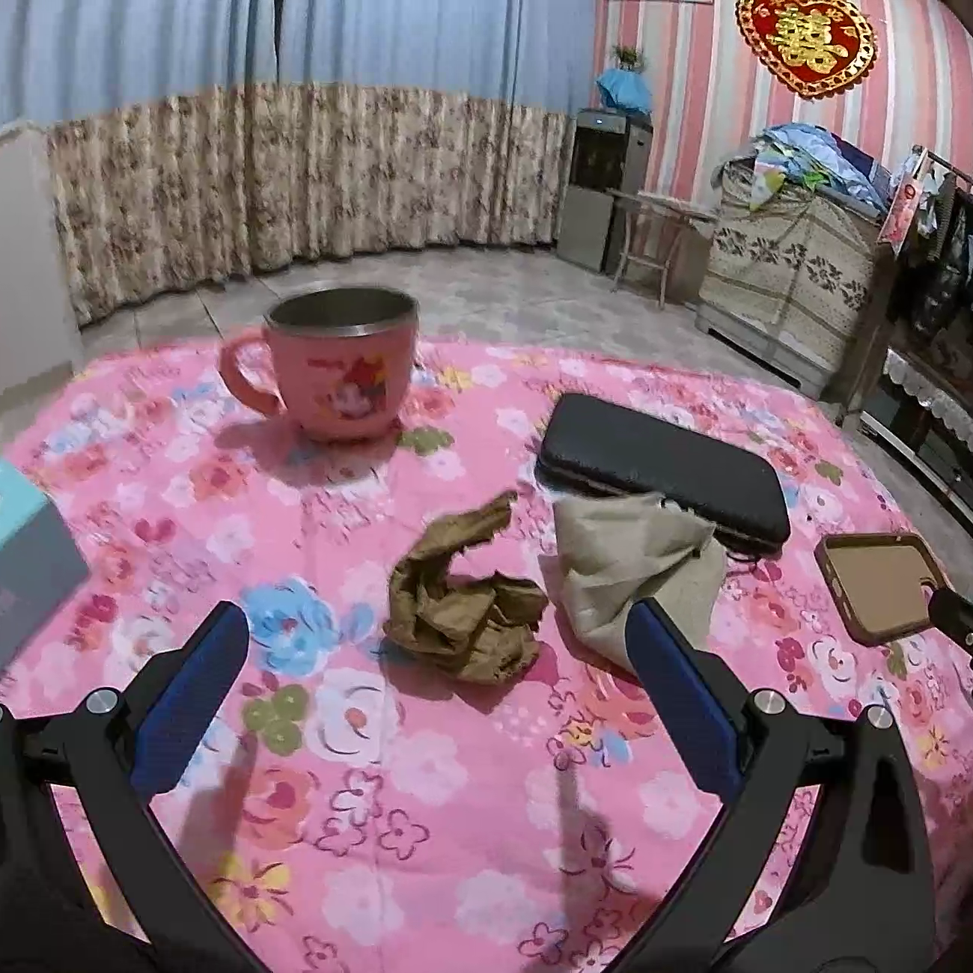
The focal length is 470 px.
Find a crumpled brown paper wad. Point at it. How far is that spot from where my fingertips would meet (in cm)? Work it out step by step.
Where the fingertips would meet: at (433, 597), depth: about 13.1 cm
Crumpled brown paper wad: at (464, 611), depth: about 14.1 cm
Forward = object depth - fingertip depth = 14.1 - 13.1 = 1.0 cm
Right of the fingertips: about 1.0 cm
Down from the fingertips: about 0.8 cm
Total distance = sqrt(forward^2 + right^2 + down^2) = sqrt(1.0^2 + 1.0^2 + 0.8^2) = 1.6 cm
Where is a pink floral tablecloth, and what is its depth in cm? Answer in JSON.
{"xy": [403, 785], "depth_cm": 12.0}
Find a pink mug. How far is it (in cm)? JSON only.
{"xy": [332, 364], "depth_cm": 20.5}
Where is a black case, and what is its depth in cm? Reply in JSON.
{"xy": [659, 467], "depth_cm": 22.8}
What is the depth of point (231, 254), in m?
1.804
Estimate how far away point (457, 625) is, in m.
0.137
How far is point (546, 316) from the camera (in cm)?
173.4
